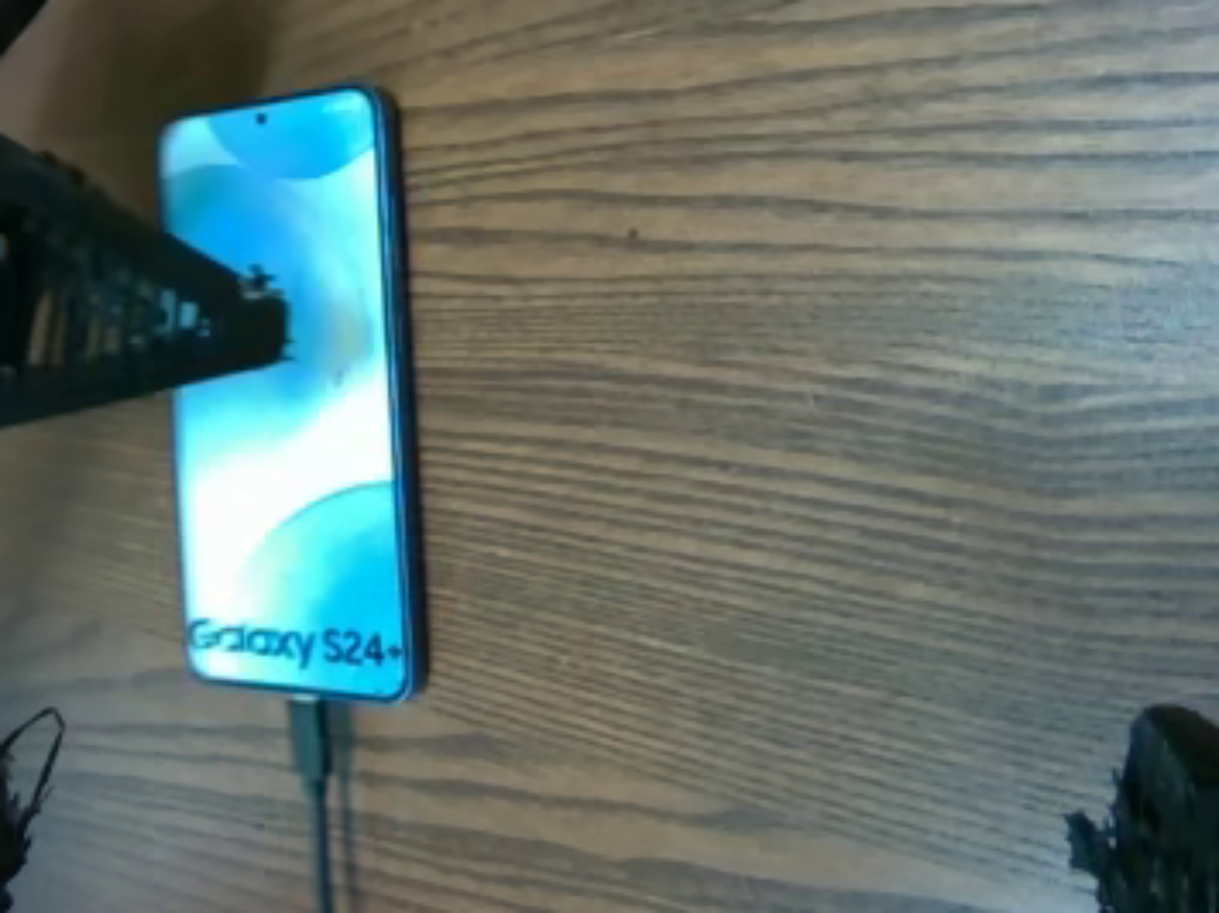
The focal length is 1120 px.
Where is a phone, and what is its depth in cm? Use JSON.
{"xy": [276, 169], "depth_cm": 29.6}
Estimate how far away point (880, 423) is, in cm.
21.2
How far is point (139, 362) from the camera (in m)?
0.25
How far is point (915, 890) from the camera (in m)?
0.21
